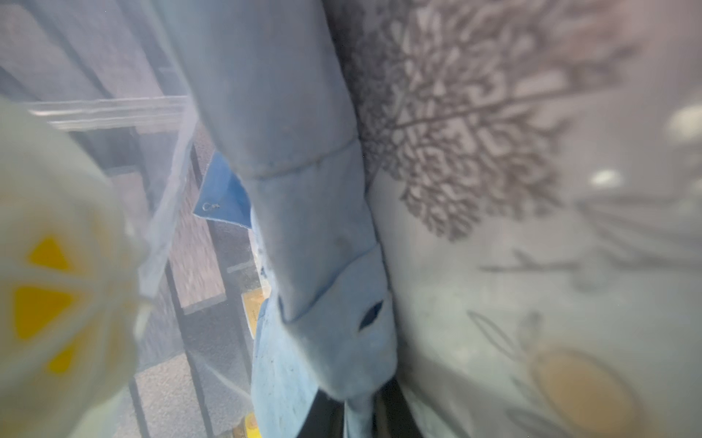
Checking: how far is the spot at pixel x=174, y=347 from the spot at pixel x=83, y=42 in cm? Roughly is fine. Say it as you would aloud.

forty-nine centimetres

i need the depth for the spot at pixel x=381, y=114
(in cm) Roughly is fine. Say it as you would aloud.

six centimetres

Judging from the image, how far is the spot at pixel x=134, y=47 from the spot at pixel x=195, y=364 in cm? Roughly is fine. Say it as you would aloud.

fifty-three centimetres

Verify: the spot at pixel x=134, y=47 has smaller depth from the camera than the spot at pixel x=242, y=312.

yes

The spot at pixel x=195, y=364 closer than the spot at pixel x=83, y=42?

no

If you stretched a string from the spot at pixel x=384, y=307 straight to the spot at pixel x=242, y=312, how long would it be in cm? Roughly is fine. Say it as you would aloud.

fifty-three centimetres

